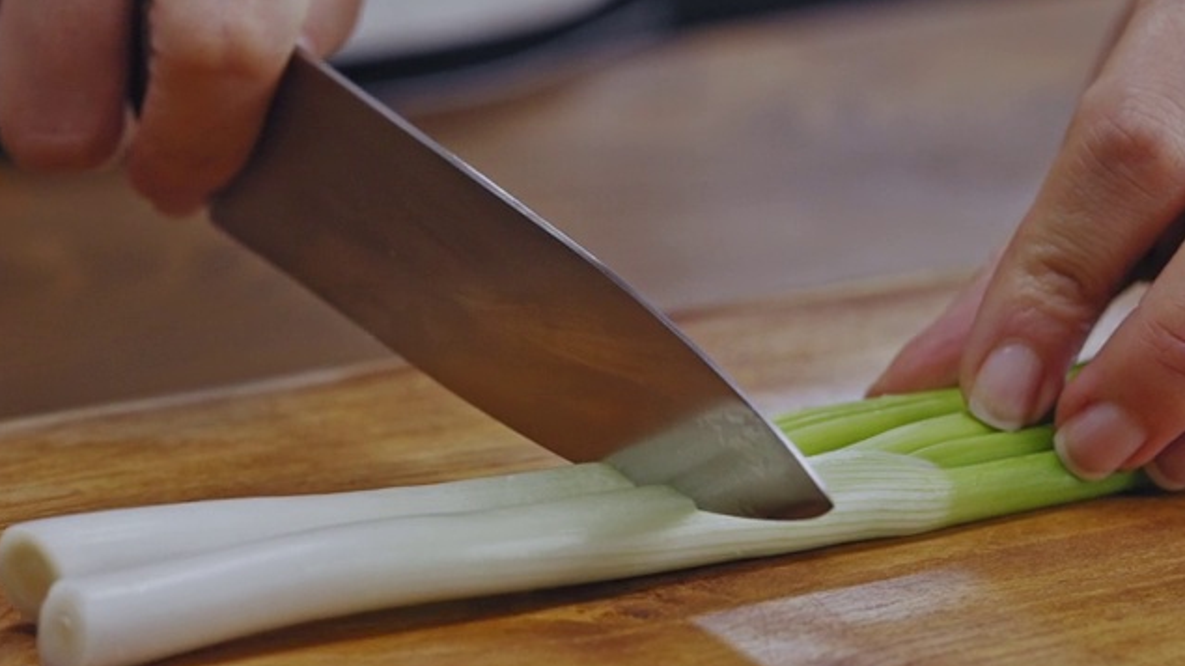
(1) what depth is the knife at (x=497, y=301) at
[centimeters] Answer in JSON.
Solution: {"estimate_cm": 79.9}
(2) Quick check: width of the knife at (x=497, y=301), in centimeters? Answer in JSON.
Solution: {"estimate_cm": 4.0}
